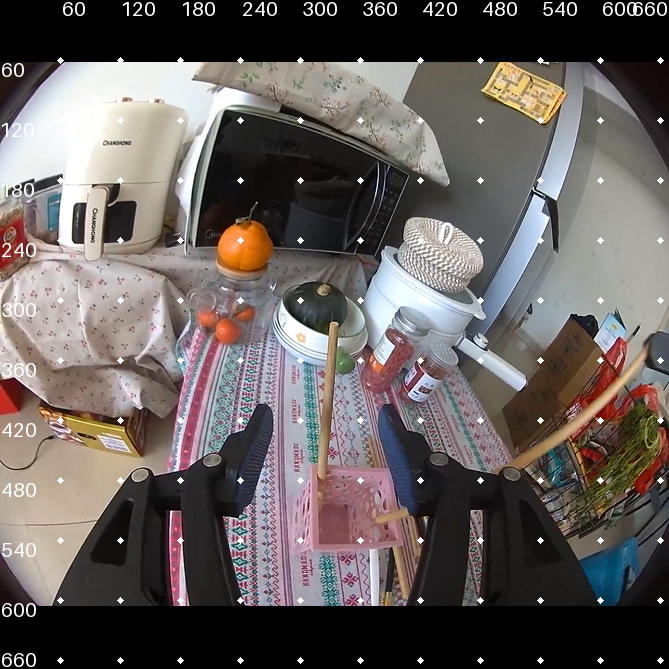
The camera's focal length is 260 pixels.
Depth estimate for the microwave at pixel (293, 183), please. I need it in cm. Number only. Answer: 40.3
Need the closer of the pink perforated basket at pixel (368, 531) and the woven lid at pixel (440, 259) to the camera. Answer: pink perforated basket
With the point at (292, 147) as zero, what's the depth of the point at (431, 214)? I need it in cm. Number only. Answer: 32.4
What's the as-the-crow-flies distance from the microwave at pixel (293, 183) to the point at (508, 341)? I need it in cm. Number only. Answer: 252.7
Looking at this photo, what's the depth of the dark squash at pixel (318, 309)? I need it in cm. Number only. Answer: 40.7
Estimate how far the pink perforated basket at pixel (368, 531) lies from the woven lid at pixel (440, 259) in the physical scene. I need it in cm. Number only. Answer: 38.2
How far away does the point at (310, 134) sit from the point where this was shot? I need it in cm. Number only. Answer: 33.8
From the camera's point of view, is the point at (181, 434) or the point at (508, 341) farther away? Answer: point at (508, 341)
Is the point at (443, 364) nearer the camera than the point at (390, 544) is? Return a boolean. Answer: false
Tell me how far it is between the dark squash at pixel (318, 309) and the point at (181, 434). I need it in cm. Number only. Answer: 27.4
